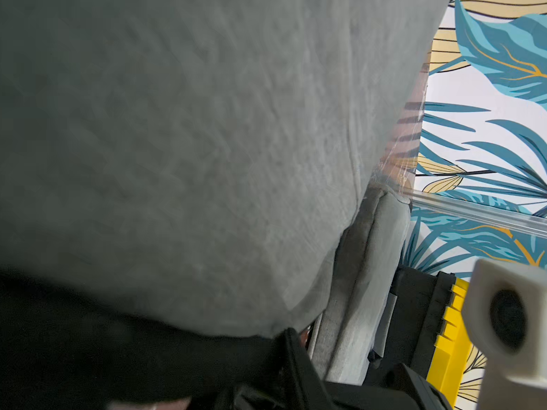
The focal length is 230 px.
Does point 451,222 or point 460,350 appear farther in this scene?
point 451,222

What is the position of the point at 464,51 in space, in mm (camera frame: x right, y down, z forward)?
(290, -220, 377)

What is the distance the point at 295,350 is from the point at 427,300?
55.3 cm

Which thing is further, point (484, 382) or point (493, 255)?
point (493, 255)

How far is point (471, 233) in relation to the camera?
2.278 ft

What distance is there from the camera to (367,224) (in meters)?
0.21

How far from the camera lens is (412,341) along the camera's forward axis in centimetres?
49.4

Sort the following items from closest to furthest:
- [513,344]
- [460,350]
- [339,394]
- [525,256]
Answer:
[513,344] < [339,394] < [460,350] < [525,256]

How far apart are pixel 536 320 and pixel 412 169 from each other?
536 millimetres

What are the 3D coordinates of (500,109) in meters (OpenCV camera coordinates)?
(0.394, -0.156, 0.435)

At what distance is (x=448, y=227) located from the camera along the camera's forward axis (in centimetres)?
72.0

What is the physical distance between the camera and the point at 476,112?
45.8cm

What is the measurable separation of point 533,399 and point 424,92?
41.8 centimetres

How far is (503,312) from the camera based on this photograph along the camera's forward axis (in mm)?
85

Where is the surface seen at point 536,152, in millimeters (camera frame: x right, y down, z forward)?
(499, -95, 481)

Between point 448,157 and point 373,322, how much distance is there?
1.571 ft

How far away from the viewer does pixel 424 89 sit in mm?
392

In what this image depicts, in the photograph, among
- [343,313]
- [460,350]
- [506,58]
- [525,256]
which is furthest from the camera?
[525,256]

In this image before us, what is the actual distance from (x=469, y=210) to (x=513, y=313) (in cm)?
77.9

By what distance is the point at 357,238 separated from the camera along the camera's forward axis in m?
0.21

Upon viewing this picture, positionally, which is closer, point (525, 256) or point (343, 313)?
point (343, 313)

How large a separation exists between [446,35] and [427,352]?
518mm

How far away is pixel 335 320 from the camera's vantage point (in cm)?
22.1
